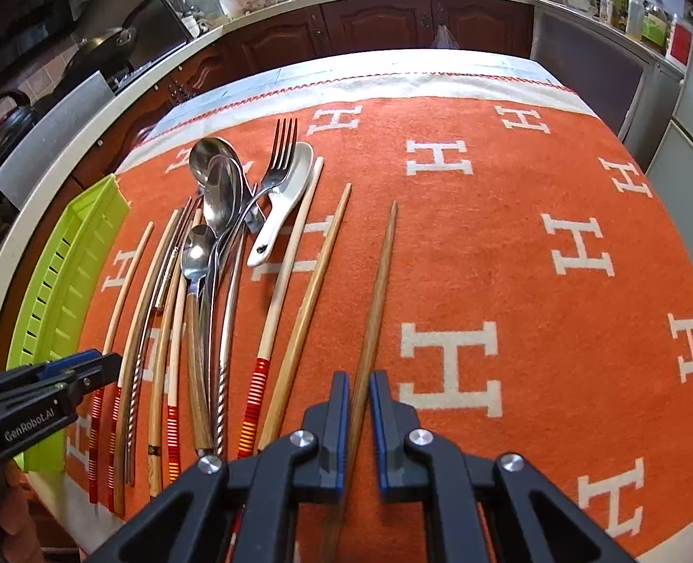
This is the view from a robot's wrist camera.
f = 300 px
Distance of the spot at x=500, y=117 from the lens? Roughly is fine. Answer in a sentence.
As far as I can tell, the spot at x=500, y=117 is 21 cm from the camera.
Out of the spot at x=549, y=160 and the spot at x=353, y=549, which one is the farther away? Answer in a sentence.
Of the spot at x=549, y=160 and the spot at x=353, y=549, the one farther from the camera is the spot at x=549, y=160.
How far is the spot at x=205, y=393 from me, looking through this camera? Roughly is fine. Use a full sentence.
The distance from the camera to the spot at x=205, y=393 comes out to 13 cm.
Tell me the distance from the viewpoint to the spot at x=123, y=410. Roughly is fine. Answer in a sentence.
From the lens, the spot at x=123, y=410 is about 14 cm away.
